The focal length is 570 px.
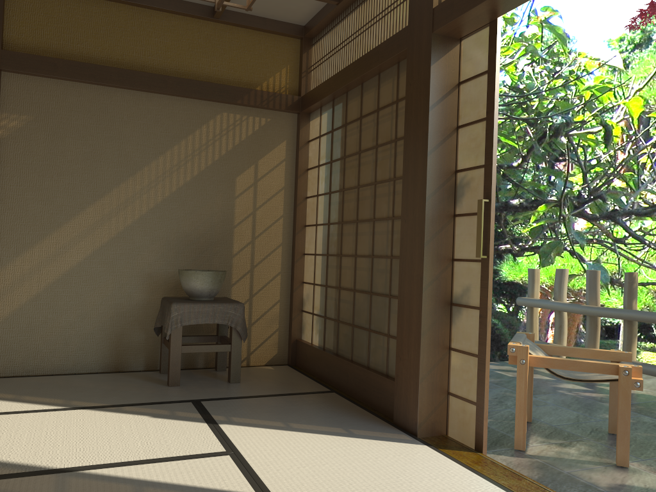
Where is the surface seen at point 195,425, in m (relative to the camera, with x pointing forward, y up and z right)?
(3.14, -0.99, -0.73)

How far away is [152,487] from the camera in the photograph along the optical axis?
231 cm

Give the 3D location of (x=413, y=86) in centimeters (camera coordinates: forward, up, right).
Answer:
(329, 93, 50)

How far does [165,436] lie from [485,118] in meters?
2.35

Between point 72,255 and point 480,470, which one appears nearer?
point 480,470

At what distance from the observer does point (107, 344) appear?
14.6 ft

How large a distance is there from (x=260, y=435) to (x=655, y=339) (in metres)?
6.69

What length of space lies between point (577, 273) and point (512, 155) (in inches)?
80.7

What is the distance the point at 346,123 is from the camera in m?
4.33

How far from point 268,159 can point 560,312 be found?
3330 millimetres

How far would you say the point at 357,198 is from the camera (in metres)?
4.10

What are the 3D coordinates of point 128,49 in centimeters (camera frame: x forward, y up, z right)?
(451, 156, -158)

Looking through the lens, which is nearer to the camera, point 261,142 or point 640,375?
point 640,375

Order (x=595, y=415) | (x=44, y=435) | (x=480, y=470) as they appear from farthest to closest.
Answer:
(x=595, y=415), (x=44, y=435), (x=480, y=470)

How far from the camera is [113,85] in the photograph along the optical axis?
4408 mm

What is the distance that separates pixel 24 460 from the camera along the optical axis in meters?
2.54

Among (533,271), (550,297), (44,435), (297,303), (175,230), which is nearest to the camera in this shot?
(44,435)

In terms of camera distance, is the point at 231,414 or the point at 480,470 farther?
the point at 231,414

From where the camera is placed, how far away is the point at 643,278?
307 inches

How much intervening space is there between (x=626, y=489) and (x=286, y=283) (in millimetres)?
3038

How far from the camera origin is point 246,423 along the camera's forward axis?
322cm

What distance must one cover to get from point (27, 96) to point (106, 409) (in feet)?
7.94

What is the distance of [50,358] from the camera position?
4.28m
